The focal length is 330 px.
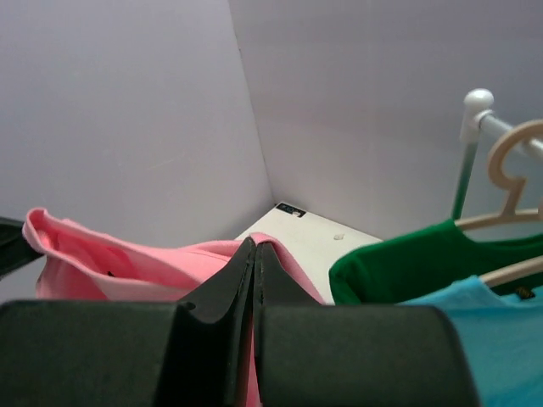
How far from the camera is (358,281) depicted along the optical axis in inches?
16.60

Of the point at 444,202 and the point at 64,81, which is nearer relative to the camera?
the point at 64,81

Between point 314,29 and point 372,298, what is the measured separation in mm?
577

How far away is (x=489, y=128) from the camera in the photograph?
370mm

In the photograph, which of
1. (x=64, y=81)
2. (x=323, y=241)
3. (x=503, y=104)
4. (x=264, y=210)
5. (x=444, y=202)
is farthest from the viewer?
(x=264, y=210)

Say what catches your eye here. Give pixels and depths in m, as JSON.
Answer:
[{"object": "small dark label", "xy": [288, 209], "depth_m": 1.093}, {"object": "tiny dark tag", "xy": [519, 293], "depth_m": 0.351}]

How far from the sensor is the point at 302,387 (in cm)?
2.9

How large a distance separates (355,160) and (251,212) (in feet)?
1.36

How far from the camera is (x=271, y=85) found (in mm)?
882

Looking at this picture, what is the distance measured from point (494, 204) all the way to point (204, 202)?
27.51 inches

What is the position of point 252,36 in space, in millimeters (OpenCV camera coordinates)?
(-49, -435, 836)

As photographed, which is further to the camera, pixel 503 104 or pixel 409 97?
pixel 409 97

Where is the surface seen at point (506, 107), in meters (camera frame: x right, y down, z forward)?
(0.393, -0.170, 0.551)

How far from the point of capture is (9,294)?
2.147 ft

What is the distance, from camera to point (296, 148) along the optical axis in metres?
0.95

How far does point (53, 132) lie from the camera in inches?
24.88

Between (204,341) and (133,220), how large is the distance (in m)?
0.83

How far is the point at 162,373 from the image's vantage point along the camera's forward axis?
0.105 ft
